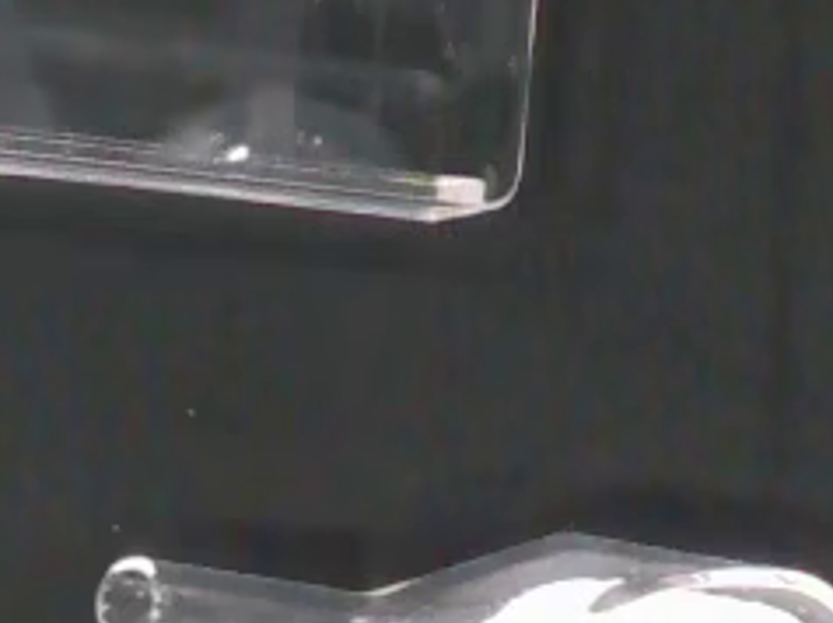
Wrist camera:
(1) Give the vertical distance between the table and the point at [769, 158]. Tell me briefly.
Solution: Measured up from the table, the point at [769, 158] is at 0.0 centimetres.
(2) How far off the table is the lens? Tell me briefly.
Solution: The lens's height over the table is 30.9 centimetres.
